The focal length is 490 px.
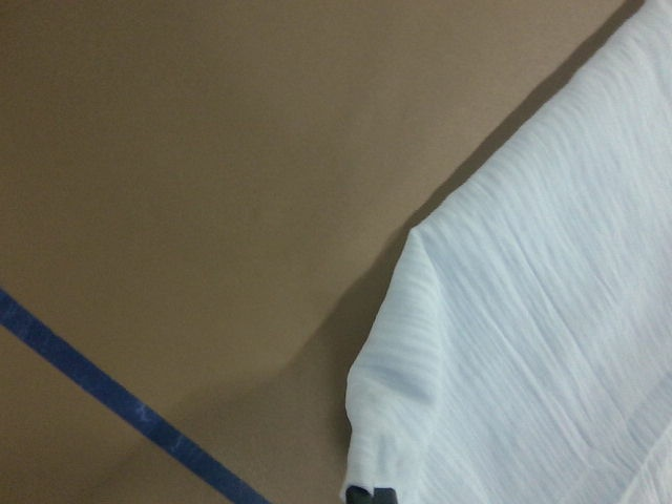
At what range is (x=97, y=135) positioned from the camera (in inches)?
7.38

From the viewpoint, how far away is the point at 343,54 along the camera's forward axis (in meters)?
0.212

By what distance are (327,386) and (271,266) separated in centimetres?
6.2

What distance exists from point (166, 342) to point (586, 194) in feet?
0.698

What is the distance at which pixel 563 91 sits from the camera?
0.802ft

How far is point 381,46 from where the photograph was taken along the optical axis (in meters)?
0.216

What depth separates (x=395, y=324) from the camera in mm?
205

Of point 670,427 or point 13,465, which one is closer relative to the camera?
point 13,465

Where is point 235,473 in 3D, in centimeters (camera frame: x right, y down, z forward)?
(-4.5, 9.7, 21.8)

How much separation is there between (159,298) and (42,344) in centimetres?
4.6

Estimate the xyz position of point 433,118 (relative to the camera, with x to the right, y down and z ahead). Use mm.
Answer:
(45, -64, 227)

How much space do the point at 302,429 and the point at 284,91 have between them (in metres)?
0.151

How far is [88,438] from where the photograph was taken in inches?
7.82

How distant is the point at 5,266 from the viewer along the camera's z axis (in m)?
0.184

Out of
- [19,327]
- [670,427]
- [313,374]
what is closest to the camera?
[19,327]

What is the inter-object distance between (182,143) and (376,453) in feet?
0.462

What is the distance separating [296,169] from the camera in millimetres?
211

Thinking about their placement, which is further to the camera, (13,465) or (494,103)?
(494,103)

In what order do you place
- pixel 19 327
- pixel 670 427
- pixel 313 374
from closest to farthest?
pixel 19 327 < pixel 313 374 < pixel 670 427

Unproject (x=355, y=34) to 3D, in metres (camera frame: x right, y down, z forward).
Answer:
(0.008, -0.096, 0.212)

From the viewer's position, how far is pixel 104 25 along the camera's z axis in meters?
0.184

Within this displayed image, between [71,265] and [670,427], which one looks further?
[670,427]

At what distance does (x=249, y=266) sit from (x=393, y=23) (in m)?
0.125
